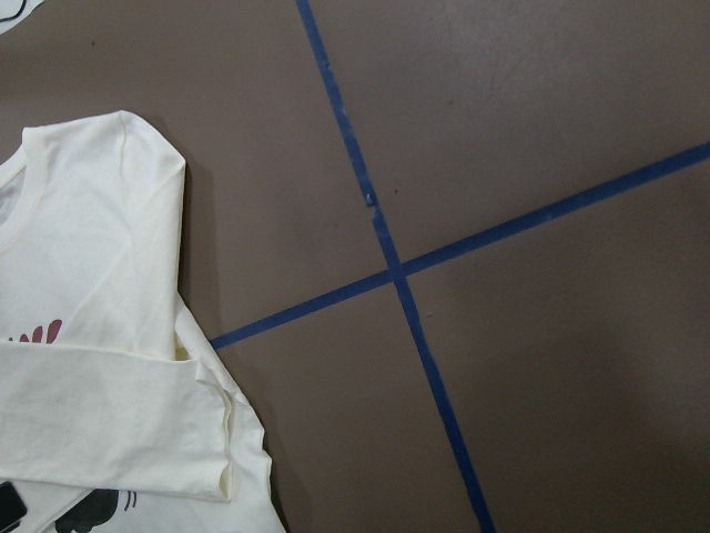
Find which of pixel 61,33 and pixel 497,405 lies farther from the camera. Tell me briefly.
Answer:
Pixel 61,33, by depth.
